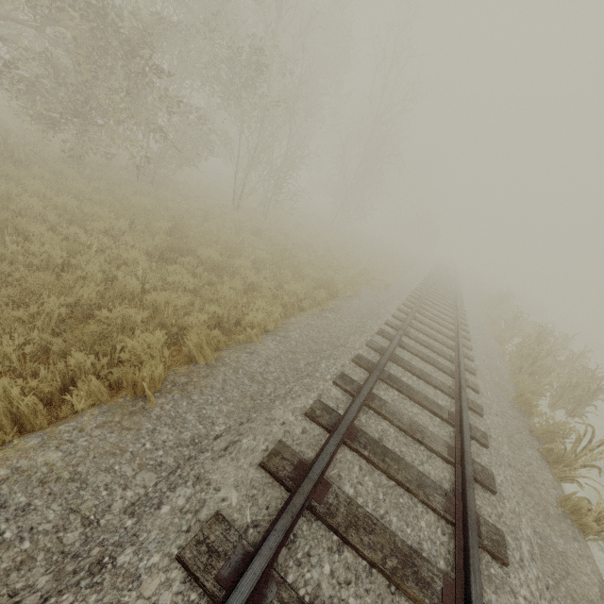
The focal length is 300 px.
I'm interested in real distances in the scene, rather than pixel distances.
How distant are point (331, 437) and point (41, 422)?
2.89 metres

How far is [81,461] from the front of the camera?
8.20 feet

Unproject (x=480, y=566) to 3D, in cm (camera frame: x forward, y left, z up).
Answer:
(293, -173, -256)

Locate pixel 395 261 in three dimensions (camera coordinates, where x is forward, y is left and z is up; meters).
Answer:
(19.98, -6.21, 2.65)

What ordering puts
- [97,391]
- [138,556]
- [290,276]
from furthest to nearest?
[290,276] → [97,391] → [138,556]

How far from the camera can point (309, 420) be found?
3.76 metres

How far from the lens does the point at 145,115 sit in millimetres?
9250

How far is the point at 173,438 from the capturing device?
9.83 feet

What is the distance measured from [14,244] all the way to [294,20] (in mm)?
26547

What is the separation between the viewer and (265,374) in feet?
14.7

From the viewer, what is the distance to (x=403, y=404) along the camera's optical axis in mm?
4965

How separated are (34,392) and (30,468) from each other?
3.69 feet

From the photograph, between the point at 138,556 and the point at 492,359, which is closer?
the point at 138,556

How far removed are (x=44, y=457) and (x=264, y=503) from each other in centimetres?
183

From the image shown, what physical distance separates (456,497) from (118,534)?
3.42 m

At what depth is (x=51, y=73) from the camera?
363 inches

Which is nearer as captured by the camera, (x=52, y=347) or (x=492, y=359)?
(x=52, y=347)

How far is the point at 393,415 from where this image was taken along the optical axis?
4457mm

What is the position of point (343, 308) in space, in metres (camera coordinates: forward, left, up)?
(8.60, -1.20, -0.17)

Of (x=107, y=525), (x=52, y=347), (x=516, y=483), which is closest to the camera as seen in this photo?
(x=107, y=525)

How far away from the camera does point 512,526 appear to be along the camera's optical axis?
3.56m

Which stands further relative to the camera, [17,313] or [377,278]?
[377,278]

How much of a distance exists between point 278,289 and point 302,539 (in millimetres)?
6388
